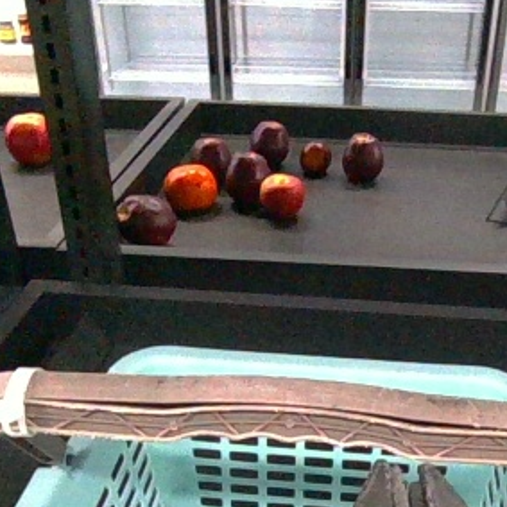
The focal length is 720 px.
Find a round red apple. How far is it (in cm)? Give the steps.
Location: (285, 192)
Endpoints: (282, 174), (282, 219)
Span in pixels = 219 - 174 = 45 px
True span ≈ 7.5 cm
Depth = focal length * true span / span in pixels = 720 * 7.5 / 45 = 120.0 cm
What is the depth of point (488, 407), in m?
0.28
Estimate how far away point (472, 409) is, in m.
0.28
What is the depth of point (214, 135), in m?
1.57
